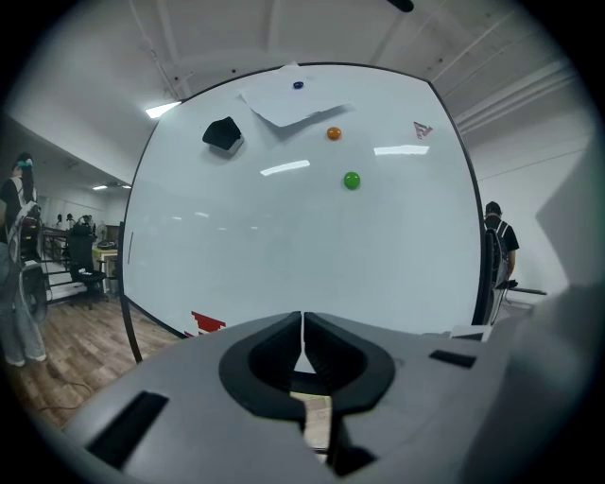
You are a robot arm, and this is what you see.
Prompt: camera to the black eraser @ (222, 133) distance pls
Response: Approximately 26.4cm.

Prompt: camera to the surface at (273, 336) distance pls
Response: Approximately 6.9cm.

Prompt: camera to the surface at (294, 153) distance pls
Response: Approximately 27.2cm.

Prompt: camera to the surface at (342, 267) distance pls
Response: Approximately 24.5cm.

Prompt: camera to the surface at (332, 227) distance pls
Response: Approximately 25.2cm.

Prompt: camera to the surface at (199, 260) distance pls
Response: Approximately 29.0cm.

